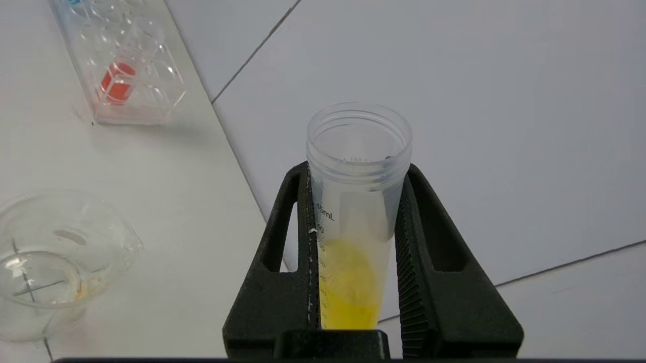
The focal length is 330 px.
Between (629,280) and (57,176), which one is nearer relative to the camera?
(629,280)

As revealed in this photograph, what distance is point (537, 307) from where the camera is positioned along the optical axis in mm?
310

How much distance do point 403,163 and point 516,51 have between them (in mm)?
262

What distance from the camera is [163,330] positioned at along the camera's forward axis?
31.5 cm

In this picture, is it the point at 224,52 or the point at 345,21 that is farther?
the point at 224,52

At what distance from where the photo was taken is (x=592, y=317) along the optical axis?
0.287 metres

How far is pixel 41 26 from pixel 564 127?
1.826 ft

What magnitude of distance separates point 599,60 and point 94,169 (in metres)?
0.477

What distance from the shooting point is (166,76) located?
0.380 metres

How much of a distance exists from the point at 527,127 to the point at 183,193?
0.380 m

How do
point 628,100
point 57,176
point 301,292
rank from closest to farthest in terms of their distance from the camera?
1. point 301,292
2. point 628,100
3. point 57,176

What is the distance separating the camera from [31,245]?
0.270 metres

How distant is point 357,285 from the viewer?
13.1 centimetres

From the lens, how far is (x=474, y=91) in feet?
1.033

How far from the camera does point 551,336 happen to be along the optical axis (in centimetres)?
30.7

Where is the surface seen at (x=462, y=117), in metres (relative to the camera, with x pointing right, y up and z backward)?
(0.135, 0.068, -0.324)

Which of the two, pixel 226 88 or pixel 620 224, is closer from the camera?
pixel 620 224

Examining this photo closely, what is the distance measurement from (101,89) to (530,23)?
1.409ft

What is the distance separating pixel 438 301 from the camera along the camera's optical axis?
7.4 centimetres

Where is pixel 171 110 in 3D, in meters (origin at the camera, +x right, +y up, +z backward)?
(-0.214, 0.105, -0.455)

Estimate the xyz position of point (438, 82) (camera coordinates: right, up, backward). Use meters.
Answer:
(0.114, 0.104, -0.332)

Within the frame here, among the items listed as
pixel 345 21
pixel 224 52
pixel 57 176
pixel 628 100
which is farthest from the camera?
pixel 224 52

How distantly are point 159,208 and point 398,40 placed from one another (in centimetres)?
32.3
